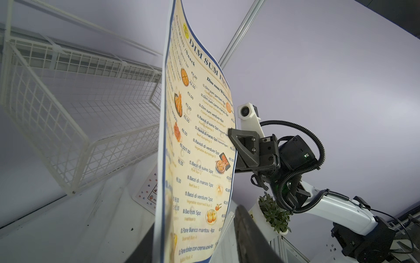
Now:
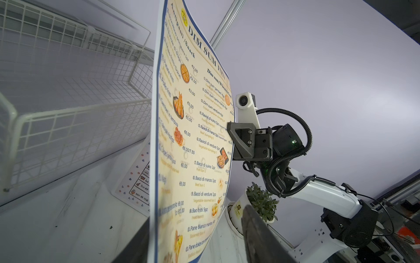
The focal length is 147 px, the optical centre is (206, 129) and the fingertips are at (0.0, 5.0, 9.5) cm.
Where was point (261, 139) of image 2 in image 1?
[266, 147]
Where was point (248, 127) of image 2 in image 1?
[251, 134]
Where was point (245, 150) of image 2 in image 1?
[249, 157]
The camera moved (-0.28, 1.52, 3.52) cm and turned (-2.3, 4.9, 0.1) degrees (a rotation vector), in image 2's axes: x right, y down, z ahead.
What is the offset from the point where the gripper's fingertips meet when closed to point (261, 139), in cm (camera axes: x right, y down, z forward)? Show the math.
In image 1: (266, 147)
Lens distortion: small
Without the rotation = (266, 147) rotated by (2.3, -4.9, -0.1) degrees = (252, 140)
Parallax in x = 252 - 261 = -9 px, too small to triangulate
Depth by eye ≈ 29.7 cm
Right of the camera = (x - centre x) · depth / focal length = (261 - 206) · 29.7 / 147 = 11.1 cm
Down from the camera = (y - centre y) · depth / focal length = (139 - 129) · 29.7 / 147 = 2.0 cm
Offset = (right, down, depth) - fingertips = (11.1, 2.0, 29.7) - (0.0, 5.0, 9.5) = (11.1, -3.0, 20.2) cm
Between the fingers? no
